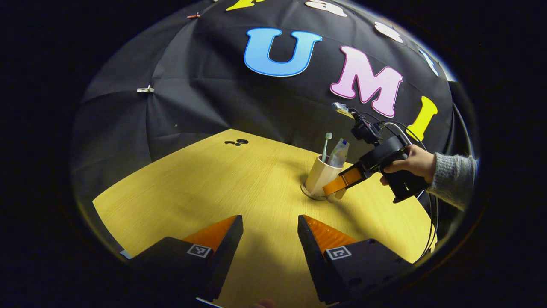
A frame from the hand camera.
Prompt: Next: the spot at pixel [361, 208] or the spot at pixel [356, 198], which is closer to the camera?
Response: spot at pixel [361, 208]

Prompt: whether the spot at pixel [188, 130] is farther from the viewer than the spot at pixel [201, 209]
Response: yes

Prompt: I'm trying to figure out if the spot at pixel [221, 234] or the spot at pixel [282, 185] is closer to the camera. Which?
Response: spot at pixel [221, 234]

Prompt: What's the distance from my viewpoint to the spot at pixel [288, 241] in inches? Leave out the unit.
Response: 8.0

